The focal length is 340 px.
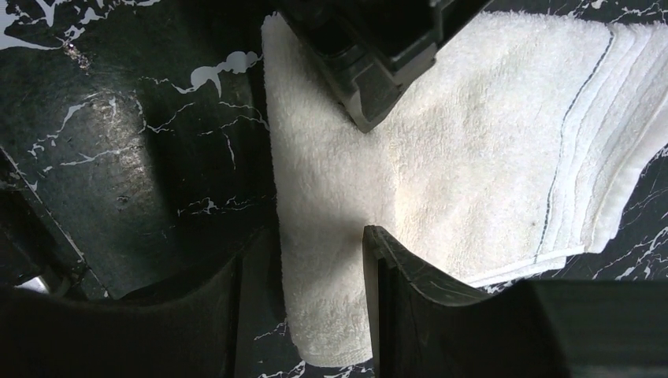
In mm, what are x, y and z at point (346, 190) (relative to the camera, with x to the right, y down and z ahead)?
(6, -1, 153)

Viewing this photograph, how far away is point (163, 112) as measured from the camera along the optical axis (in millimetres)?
135

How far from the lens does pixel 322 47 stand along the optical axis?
0.071 meters

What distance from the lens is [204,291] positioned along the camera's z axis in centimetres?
7.5

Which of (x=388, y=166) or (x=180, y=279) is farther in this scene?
(x=388, y=166)

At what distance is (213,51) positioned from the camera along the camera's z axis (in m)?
0.135

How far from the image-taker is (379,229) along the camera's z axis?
135 mm

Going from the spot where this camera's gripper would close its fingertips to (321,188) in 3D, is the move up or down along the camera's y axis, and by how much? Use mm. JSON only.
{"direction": "up", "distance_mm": 19}

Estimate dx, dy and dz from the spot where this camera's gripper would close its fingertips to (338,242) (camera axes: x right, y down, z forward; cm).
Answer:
(1.0, 0.7, 1.2)

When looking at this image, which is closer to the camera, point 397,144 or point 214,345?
point 214,345

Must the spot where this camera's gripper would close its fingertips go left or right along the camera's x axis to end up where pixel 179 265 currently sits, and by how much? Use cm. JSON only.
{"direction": "left", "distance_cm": 6.3}

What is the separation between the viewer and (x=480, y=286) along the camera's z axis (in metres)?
0.221

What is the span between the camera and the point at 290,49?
0.131m

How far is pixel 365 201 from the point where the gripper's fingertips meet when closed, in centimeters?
2.8

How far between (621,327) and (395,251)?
0.075 meters

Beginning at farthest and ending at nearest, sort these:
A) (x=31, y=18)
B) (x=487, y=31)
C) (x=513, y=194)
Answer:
(x=513, y=194) → (x=487, y=31) → (x=31, y=18)

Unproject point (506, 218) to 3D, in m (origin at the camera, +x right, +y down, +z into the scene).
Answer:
(0.103, 0.016, 0.204)

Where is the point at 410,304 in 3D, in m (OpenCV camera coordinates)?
(0.016, 0.023, 0.071)

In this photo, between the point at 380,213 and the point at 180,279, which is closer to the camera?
the point at 180,279

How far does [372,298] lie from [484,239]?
11.3 cm

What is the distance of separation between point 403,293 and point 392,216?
0.093m

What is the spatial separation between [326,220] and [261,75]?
69 mm

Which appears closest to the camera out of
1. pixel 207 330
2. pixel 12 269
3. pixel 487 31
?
pixel 207 330

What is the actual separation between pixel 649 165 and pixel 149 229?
0.366 metres

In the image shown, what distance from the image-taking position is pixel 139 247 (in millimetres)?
148

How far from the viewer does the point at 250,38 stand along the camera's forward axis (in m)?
0.139

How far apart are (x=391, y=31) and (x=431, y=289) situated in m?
0.053
